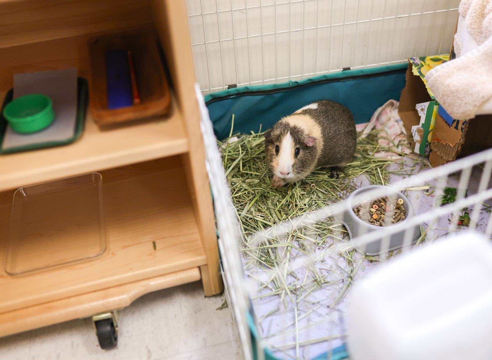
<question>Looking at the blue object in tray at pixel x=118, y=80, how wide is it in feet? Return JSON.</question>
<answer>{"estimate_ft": 0.2}</answer>
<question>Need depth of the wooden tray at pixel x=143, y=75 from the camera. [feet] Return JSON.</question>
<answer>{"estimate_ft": 5.3}</answer>
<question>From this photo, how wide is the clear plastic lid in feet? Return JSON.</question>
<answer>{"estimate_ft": 0.8}</answer>
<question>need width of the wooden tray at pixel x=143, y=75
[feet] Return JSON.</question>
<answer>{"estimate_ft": 0.6}</answer>
